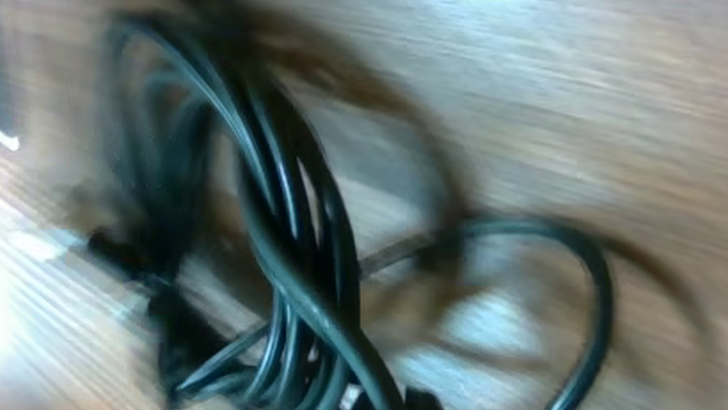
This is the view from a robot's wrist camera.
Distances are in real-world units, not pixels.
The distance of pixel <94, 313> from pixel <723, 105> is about 0.224 meters.
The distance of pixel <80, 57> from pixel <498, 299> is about 0.148 meters.
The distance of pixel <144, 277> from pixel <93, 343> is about 0.083 meters.
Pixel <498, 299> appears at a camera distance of 0.108 meters.
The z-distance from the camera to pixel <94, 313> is 0.229 meters.
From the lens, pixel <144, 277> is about 0.177 meters away.
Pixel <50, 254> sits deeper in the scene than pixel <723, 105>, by 0.165 meters.
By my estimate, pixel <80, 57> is 0.182 meters from the camera.
